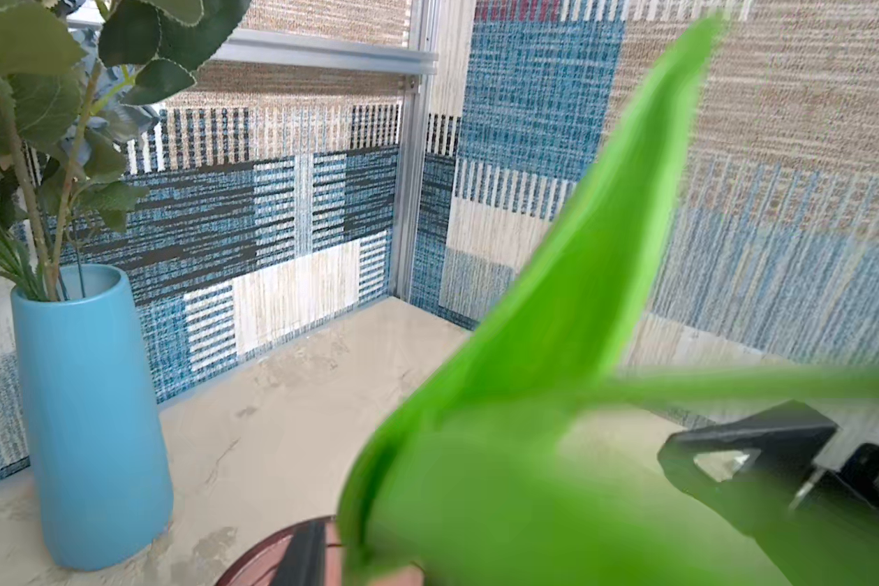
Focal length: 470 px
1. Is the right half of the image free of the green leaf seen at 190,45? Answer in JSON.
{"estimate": "yes"}
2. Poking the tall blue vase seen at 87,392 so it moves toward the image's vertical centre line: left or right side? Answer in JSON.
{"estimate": "left"}
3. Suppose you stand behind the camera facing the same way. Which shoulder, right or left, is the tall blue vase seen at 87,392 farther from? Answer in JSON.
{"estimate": "right"}
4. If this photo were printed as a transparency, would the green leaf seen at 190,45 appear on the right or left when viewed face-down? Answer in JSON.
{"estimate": "right"}
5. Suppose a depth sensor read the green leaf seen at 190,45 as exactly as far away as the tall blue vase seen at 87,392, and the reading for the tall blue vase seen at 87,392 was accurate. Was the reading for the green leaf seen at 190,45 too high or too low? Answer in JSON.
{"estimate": "too high"}
